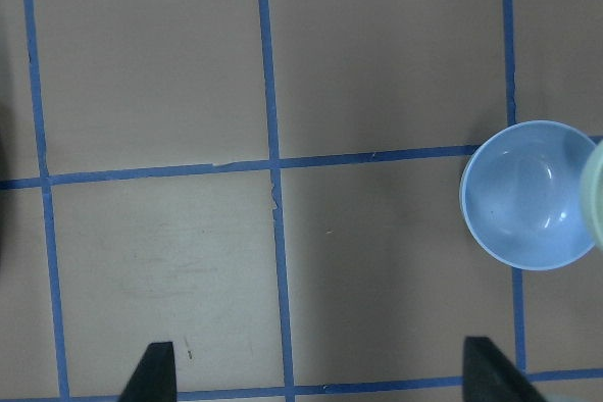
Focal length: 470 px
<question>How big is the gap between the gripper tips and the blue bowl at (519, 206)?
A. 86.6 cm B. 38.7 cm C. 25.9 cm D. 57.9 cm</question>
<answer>B. 38.7 cm</answer>
